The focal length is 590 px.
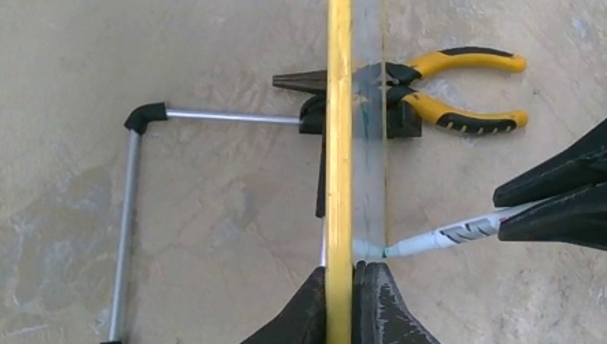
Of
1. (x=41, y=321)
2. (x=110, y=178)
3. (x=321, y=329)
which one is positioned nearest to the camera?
(x=321, y=329)

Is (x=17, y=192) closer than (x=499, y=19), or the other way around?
(x=17, y=192)

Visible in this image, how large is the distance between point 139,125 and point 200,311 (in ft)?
0.371

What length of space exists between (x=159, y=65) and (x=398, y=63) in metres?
0.148

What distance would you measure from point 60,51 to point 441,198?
0.244 meters

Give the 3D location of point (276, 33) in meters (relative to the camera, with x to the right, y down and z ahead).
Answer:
(-0.016, -0.088, 0.380)

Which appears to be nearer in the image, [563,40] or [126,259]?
[126,259]

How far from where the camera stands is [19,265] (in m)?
0.335

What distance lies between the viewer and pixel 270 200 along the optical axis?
1.156ft

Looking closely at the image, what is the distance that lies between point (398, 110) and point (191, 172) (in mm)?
129

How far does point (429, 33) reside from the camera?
0.388m

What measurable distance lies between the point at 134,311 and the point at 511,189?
0.692 ft

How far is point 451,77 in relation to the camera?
1.248 ft

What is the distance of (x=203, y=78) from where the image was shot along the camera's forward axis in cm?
36.9

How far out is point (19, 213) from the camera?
0.343 meters

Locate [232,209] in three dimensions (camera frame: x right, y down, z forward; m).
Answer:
(-0.040, 0.021, 0.350)

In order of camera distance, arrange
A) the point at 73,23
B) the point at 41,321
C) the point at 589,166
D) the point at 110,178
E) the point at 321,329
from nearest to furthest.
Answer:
the point at 321,329, the point at 589,166, the point at 41,321, the point at 110,178, the point at 73,23

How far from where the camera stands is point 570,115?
379 mm

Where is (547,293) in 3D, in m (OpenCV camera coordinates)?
(0.152, 0.076, 0.348)

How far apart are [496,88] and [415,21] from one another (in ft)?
0.231

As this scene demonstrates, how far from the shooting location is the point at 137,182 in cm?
35.0

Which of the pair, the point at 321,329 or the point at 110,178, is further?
the point at 110,178

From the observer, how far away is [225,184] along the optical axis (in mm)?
353
